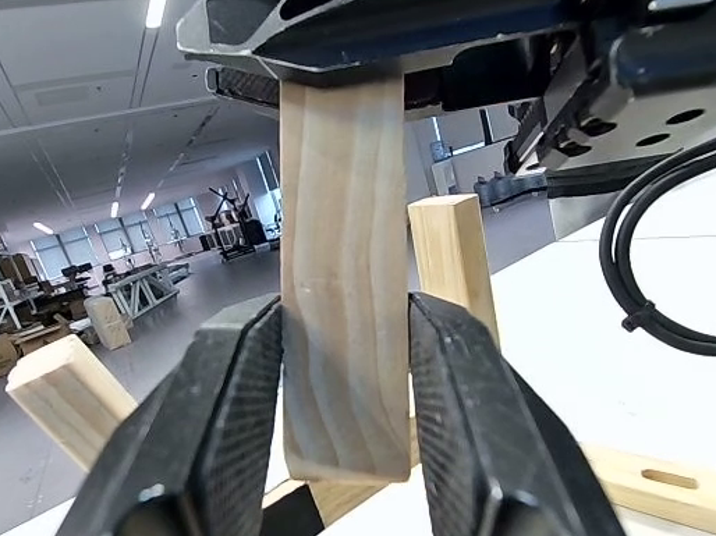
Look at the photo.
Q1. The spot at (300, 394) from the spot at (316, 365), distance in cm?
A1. 0.8 centimetres

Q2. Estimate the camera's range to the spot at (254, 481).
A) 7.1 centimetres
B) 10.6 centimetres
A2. A

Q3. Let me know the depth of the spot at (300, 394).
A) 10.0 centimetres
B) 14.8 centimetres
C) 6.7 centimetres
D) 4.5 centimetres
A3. A

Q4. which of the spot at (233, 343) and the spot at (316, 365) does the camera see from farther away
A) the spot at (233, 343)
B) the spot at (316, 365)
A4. B

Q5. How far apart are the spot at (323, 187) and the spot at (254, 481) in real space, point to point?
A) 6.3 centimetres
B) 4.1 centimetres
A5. A

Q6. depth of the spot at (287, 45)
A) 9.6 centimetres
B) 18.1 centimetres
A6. A

